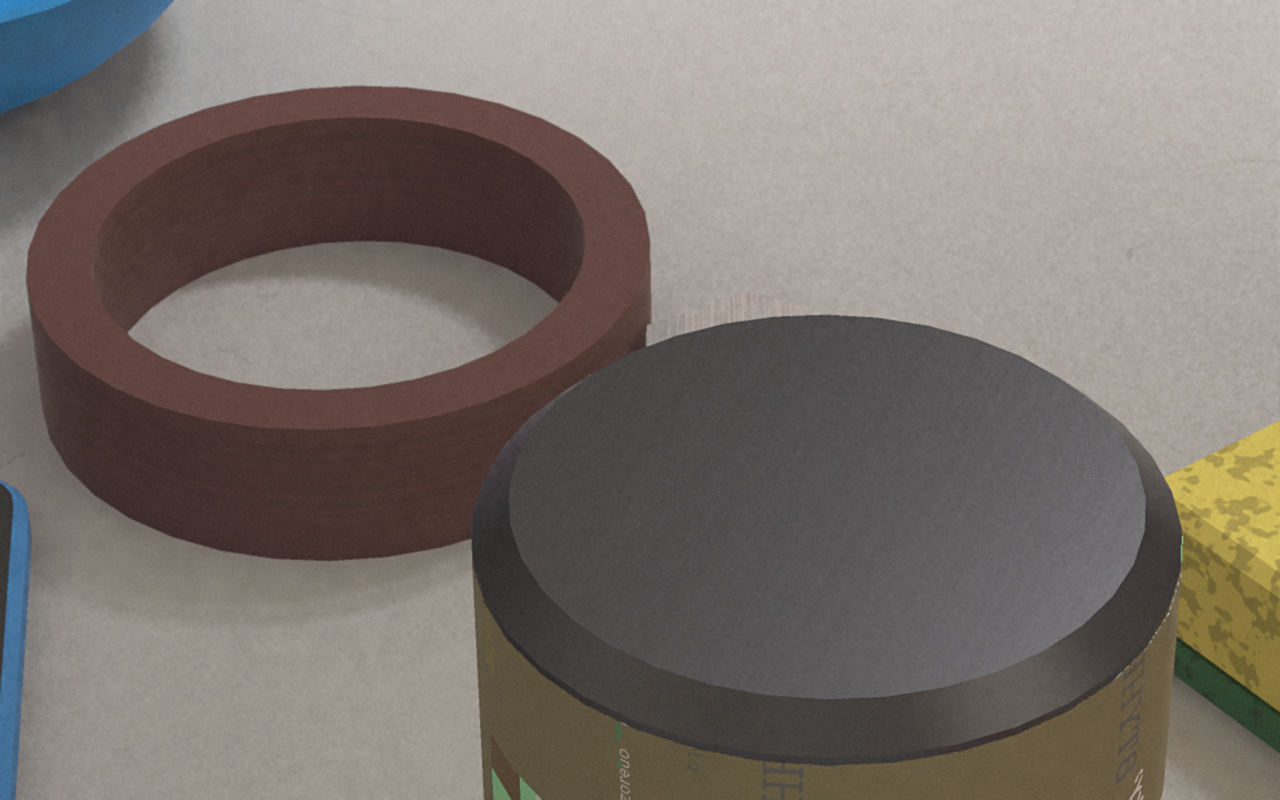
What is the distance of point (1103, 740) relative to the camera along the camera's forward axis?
39.1 centimetres

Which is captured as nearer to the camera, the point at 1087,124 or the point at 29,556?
the point at 29,556

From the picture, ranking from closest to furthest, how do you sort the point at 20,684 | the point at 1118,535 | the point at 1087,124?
1. the point at 1118,535
2. the point at 20,684
3. the point at 1087,124

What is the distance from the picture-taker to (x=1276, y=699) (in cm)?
53.2

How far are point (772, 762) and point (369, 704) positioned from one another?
0.178 m

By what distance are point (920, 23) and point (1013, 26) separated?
0.055 feet

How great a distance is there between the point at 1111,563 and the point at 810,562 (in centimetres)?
3.0

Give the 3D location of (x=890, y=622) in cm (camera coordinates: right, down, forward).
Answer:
(2.5, 2.2, 38.7)

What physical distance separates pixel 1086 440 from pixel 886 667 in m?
0.044

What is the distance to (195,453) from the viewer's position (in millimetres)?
569

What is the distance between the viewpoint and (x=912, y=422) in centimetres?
41.4

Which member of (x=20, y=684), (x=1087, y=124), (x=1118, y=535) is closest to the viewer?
(x=1118, y=535)

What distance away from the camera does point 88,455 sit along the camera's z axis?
58.5cm

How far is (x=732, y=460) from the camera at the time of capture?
0.409 meters

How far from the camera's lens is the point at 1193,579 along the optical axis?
21.16 inches

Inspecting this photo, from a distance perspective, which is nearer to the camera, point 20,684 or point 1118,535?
point 1118,535

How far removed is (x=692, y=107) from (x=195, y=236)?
9.6cm

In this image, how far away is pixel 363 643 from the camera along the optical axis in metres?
0.560

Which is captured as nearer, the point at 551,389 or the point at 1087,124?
the point at 551,389

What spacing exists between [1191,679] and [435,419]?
114 mm

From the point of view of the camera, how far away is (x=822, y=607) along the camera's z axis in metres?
0.389

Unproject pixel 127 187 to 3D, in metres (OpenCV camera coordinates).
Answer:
(-0.081, -0.034, 0.615)

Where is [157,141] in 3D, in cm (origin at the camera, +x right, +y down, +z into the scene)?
(-7.7, -4.1, 62.6)
